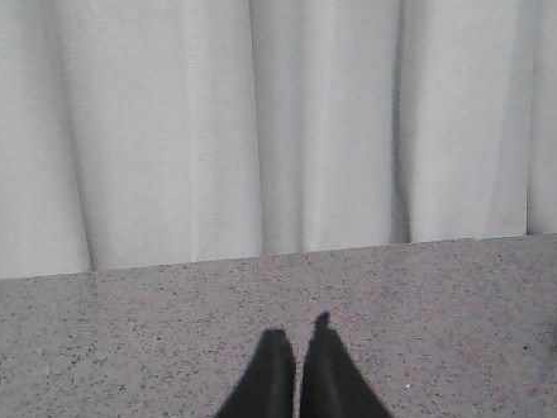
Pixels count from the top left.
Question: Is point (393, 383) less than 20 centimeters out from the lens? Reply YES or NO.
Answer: NO

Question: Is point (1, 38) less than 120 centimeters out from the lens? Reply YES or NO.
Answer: YES

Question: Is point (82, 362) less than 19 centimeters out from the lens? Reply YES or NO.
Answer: NO

